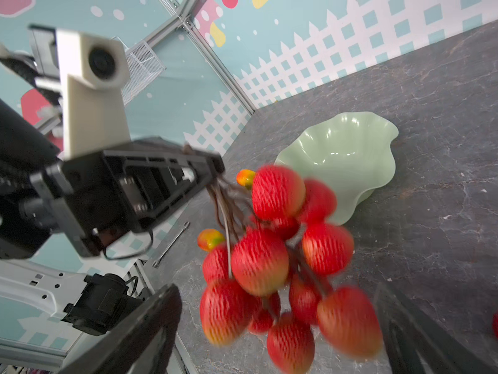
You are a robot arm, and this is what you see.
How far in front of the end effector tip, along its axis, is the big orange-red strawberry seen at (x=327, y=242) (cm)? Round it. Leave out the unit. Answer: 4
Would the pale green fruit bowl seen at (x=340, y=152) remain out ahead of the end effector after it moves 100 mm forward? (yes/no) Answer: yes
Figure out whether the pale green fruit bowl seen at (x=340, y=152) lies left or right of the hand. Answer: right
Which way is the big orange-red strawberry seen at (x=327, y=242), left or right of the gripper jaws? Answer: right
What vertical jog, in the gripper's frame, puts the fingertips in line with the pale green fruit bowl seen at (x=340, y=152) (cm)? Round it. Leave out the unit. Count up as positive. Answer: -5
